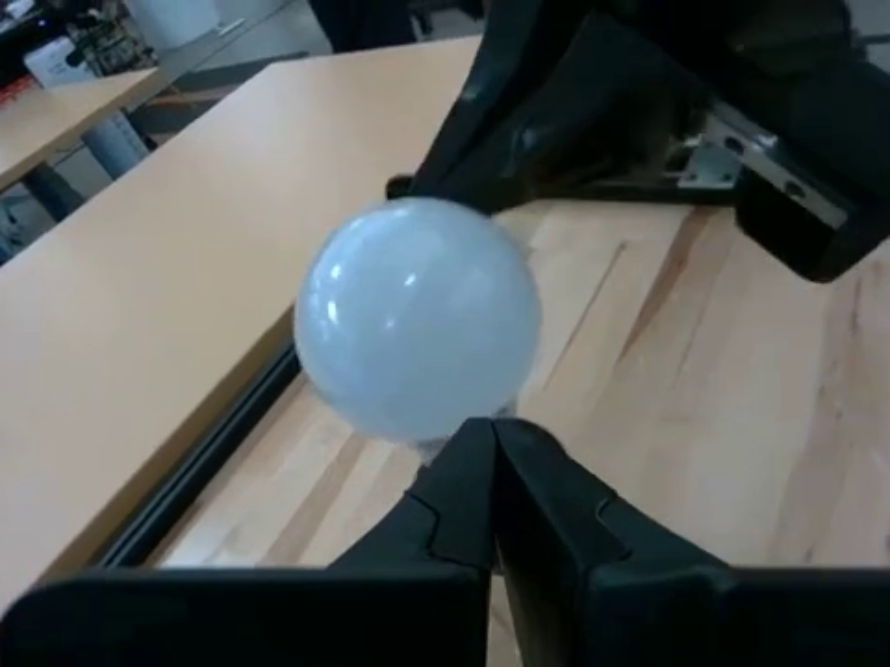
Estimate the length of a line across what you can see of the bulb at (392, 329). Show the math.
Physical span ≈ 5.6 cm
Edge pixels: (306, 369), (527, 268)
Apparent span = √((527 - 306)² + (369 - 268)²) = 243 px
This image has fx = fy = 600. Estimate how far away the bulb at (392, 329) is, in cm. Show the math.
Depth = focal length × physical span / apparent span = 600 × 5.6 / 243 = 13.8 cm
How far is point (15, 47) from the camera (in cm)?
240.9
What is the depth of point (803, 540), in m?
0.342
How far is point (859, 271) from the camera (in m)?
0.464
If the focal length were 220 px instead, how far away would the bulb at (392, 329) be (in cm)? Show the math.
Depth = focal length × physical span / apparent span = 220 × 5.6 / 243 = 5.1 cm
